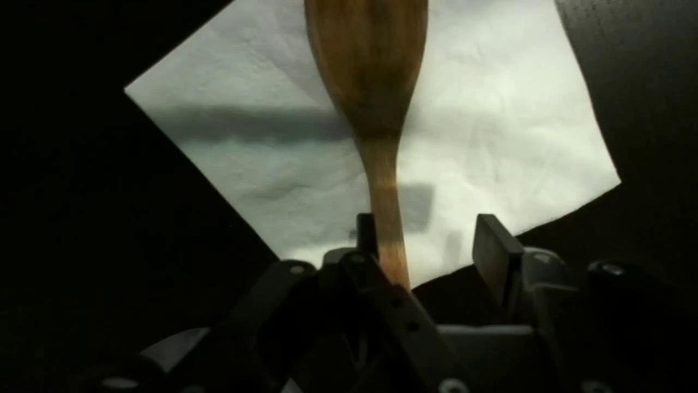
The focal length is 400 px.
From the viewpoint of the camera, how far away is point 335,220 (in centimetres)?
19.8

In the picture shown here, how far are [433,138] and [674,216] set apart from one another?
0.143 m

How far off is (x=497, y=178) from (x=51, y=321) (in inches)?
9.69

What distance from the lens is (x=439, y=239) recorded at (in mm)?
208

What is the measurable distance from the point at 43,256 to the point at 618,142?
28.6cm

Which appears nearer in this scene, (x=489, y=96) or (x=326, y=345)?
(x=489, y=96)

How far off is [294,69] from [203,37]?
37mm

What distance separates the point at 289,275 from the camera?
0.115 meters

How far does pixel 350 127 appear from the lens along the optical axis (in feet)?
0.570

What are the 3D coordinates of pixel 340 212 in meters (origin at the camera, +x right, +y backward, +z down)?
(-0.006, -0.196, 0.007)

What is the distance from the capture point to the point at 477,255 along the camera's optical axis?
0.171m

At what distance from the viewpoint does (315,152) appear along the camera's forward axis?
0.599 ft

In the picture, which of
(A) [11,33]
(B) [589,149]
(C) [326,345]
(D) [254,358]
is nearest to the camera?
(D) [254,358]

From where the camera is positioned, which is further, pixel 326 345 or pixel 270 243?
pixel 326 345

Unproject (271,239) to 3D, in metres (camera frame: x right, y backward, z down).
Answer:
(-0.040, -0.201, 0.021)

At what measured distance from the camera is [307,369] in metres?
0.245

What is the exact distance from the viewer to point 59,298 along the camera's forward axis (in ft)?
0.690
